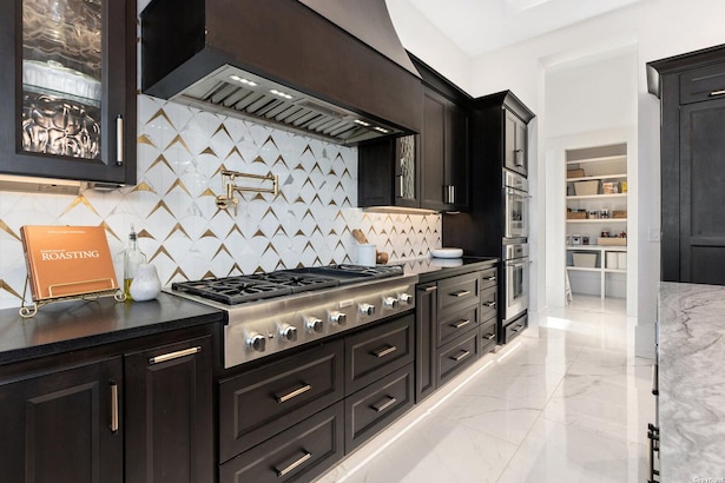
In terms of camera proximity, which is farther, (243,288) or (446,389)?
(446,389)

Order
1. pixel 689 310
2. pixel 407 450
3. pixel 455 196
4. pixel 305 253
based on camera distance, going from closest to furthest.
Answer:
pixel 689 310, pixel 407 450, pixel 305 253, pixel 455 196

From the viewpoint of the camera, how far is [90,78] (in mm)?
1346

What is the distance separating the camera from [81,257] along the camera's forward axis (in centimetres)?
141

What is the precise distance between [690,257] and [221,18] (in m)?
3.54

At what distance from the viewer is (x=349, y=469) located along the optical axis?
1.84 meters

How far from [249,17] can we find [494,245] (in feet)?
9.48

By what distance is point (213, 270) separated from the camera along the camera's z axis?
194 cm

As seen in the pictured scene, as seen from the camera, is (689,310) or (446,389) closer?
(689,310)

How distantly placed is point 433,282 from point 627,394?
5.60ft

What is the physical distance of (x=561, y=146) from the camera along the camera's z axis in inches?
224

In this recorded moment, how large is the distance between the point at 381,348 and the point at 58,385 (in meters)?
1.43

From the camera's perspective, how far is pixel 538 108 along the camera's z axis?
169 inches

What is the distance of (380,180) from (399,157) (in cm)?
23

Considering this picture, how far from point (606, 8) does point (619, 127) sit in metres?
2.02

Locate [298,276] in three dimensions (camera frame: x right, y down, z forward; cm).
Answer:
(-36, 20, 207)

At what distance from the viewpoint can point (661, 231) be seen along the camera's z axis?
2.92 metres

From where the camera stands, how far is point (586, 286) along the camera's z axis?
6457 millimetres

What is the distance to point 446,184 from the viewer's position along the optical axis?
3.36m

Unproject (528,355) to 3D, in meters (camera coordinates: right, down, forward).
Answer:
(1.61, 1.10, 3.50)

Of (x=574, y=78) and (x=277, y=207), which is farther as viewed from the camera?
(x=574, y=78)

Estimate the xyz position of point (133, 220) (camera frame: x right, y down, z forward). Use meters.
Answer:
(-1.04, -0.09, 1.65)

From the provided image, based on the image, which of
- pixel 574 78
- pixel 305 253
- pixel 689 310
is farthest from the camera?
pixel 574 78
